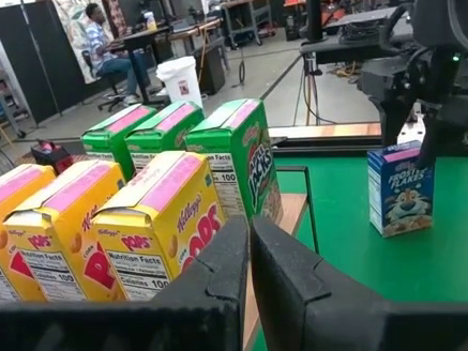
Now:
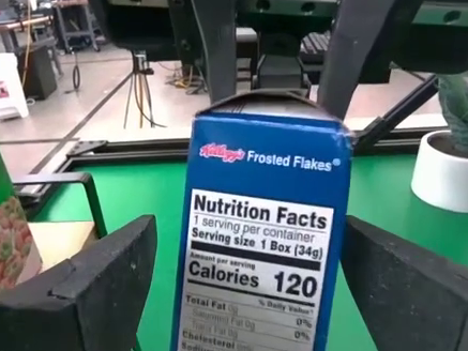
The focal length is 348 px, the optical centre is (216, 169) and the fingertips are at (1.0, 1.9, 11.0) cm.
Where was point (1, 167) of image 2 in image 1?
[274, 163]
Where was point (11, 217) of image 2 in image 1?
[275, 187]
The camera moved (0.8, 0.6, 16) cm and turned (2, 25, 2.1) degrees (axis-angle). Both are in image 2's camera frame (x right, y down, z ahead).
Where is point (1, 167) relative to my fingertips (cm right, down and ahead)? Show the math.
In image 1: (274, 163)
Lens distortion: small
With the camera's turn undone = (274, 163) rotated by (-2, -25, -2.1) degrees = (119, 176)
Parallax in x = 119 - 1 = 118 px
Pixels from centre = 119 - 216 = -97 px
Depth = (focal length * move right - pixels from centre * move ahead) / parallax = (348 * 0.8 - (-97) * 16) / 118 = (278.4 - (-1552)) / 118 = 1830.4 / 118 = 15.5 cm
Right of the camera = (x - centre x) * depth / focal length = (1 - 216) * 15.5 / 348 = -9.6 cm
Down from the camera = (y - centre y) * depth / focal length = (167 - 169) * 15.5 / 348 = -0.1 cm
From the fingertips = (right, down, depth) - fingertips = (-9.6, -0.1, 15.5) - (1.0, 1.9, 11.0) = (-10.6, -2.0, 4.5) cm
If I closed now, would that point be between the fingertips? no
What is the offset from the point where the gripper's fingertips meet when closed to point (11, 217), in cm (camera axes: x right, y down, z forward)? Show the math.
In image 1: (275, 187)
Lens distortion: small
With the camera's turn undone = (275, 187) rotated by (-2, -25, -2.1) degrees = (121, 201)
Parallax in x = 121 - 11 = 110 px
Pixels from centre = 121 - 216 = -95 px
Depth = (focal length * move right - pixels from centre * move ahead) / parallax = (348 * 0.8 - (-95) * 16) / 110 = (278.4 - (-1520)) / 110 = 1798.4 / 110 = 16.3 cm
Right of the camera = (x - centre x) * depth / focal length = (11 - 216) * 16.3 / 348 = -9.6 cm
Down from the camera = (y - centre y) * depth / focal length = (217 - 169) * 16.3 / 348 = 2.2 cm
From the fingertips = (right, down, depth) - fingertips = (-9.6, 2.2, 16.3) - (1.0, 1.9, 11.0) = (-10.6, 0.3, 5.3) cm
If I closed now, would that point be between the fingertips? no
